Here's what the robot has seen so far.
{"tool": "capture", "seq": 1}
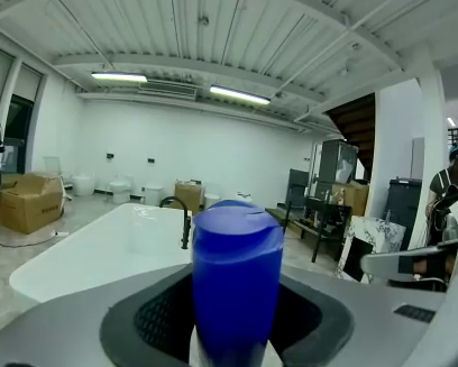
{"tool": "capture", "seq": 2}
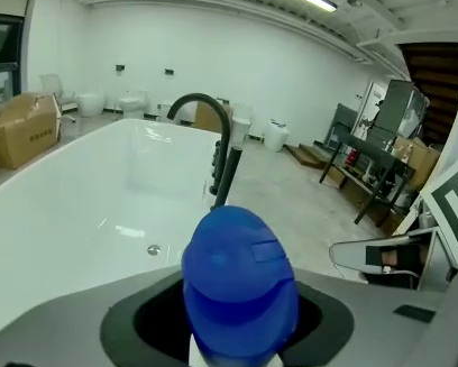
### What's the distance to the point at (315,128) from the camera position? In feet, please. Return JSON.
{"result_ft": 11.7}

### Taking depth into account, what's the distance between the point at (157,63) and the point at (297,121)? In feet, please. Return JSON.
{"result_ft": 10.4}

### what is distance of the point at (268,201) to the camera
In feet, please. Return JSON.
{"result_ft": 5.4}

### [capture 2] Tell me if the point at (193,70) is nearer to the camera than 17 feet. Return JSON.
{"result": true}

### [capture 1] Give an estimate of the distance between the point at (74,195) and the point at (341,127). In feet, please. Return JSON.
{"result_ft": 20.7}

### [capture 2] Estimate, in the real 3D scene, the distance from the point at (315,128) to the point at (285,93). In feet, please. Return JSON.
{"result_ft": 3.5}

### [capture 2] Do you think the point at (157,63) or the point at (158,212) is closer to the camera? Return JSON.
{"result": "point at (158,212)"}

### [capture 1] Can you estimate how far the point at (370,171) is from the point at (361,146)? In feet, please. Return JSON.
{"result_ft": 3.3}

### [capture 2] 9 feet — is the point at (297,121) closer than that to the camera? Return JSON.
{"result": false}

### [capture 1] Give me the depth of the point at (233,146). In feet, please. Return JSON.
{"result_ft": 14.1}

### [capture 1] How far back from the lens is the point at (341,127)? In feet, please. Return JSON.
{"result_ft": 10.9}

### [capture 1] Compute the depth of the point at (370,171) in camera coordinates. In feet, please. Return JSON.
{"result_ft": 11.7}

